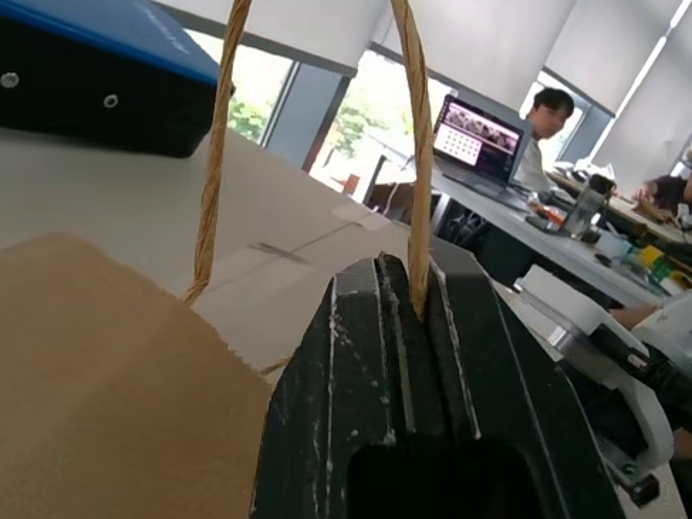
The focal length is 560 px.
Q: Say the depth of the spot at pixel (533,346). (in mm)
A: approx. 67 mm
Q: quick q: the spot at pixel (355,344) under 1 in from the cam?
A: no
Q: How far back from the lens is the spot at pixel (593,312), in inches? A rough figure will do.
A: approx. 10 in
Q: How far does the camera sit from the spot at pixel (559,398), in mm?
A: approx. 62 mm
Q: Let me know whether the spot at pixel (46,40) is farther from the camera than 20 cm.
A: yes
